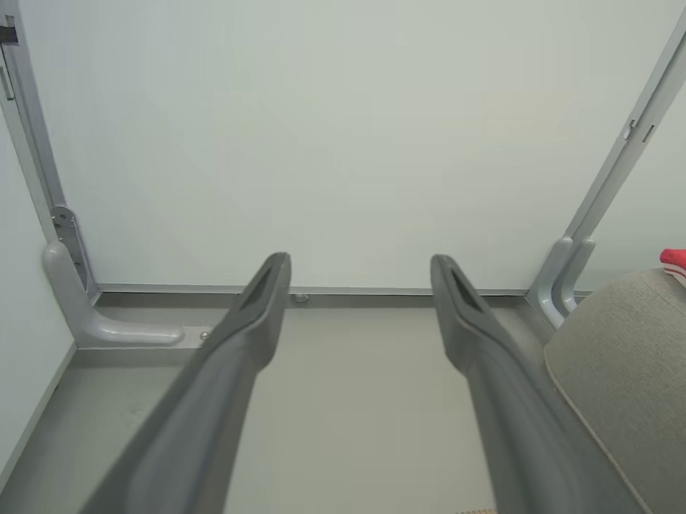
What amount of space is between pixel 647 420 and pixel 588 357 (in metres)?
0.11

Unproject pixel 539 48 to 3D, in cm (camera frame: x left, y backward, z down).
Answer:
(-30.5, -51.3, -32.5)

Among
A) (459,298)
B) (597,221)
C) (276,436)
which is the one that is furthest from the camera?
(597,221)

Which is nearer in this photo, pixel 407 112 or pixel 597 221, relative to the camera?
pixel 407 112

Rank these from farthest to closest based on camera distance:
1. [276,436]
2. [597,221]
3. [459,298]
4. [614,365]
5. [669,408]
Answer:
1. [597,221]
2. [276,436]
3. [614,365]
4. [669,408]
5. [459,298]

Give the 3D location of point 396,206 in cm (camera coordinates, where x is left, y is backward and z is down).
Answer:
(-10.0, -64.3, -9.4)

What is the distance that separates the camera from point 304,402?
23.77 inches

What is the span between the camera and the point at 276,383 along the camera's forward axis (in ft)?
2.05

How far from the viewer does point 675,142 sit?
65.3 centimetres

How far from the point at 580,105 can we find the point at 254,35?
1.802 feet

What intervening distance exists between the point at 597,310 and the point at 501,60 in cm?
41.4

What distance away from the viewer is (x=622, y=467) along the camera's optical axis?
0.45 meters

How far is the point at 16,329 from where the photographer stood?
1.307 feet

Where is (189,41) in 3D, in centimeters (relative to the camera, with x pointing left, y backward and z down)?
(20.0, -43.9, -28.1)

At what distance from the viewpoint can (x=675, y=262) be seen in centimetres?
46.2

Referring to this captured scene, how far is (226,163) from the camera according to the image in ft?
1.79

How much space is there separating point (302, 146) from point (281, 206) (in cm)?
11.3

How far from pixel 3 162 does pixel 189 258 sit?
1.013ft

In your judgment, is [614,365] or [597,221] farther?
[597,221]

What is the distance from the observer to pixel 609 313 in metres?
0.49

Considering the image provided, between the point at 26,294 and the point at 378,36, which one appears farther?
the point at 378,36

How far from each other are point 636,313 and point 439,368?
35.2 centimetres

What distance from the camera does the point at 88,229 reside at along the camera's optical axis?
57.1 cm
